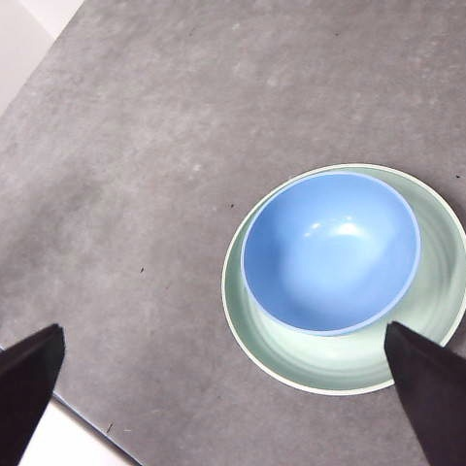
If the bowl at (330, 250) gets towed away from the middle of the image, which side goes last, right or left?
left
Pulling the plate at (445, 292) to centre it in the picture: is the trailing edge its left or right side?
right
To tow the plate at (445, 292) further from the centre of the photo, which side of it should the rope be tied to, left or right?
right
